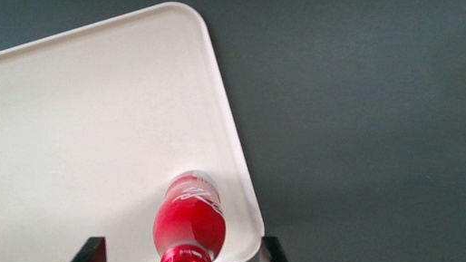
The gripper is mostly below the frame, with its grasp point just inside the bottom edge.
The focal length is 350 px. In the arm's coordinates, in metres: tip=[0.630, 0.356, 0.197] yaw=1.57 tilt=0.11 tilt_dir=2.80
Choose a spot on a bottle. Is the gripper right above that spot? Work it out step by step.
Bottle: pixel (189, 222)
Where the gripper would land: (182, 213)
Gap right in the image: about 0.004 m
Gap up in the image: about -0.004 m
Image right, in the arm's axes = (cos(yaw), sin(yaw)) = (cos(1.57), sin(1.57)) = (0.001, 1.000)
Image up, in the arm's axes = (-sin(yaw), cos(yaw)) = (-1.000, 0.001)
Move = gap right * image right + gap up * image up = 0.004 * (0.001, 1.000) + (-0.004) * (-1.000, 0.001) = (0.004, 0.004) m
Target = tip + move = (0.630, 0.356) + (0.004, 0.004) = (0.634, 0.360) m
Distance to move = sqrt(0.004^2 + 0.004^2) = 0.006 m
Lined up (within 0.02 m)? 0.006 < 0.02, so yes
